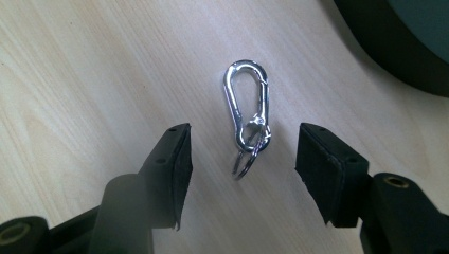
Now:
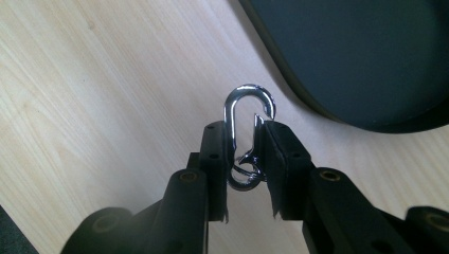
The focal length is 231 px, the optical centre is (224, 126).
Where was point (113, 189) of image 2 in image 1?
[100, 180]
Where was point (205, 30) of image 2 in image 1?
out of view
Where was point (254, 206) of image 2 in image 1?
[303, 212]
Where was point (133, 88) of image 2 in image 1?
[140, 35]
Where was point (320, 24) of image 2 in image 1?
out of view
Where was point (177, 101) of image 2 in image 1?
[199, 55]
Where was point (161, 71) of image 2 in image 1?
[179, 13]
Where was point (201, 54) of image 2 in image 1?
out of view
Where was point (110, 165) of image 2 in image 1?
[98, 144]
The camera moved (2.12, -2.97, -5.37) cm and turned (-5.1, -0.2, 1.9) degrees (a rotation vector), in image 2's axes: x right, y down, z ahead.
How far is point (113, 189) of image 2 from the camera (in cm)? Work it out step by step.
Same point in image 1: (100, 180)
Lens distortion: small
With the camera's turn undone = (100, 180) rotated by (5.1, 0.2, -1.9) degrees = (105, 163)
Disparity in y = 163 - 189 = -26 px
Pixels from centre = 163 - 126 = 37 px
Depth = (focal length × move down - pixels from centre × move ahead) / disparity = (231 × (-2.97) - 37 × (-5.37)) / (-26) = (-686.07 - (-198.69)) / (-26) = -487.38 / (-26) = 18.7 cm
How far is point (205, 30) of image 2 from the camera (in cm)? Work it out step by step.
Same point in image 1: out of view, so can't triangulate
Depth ≈ 16.9 cm
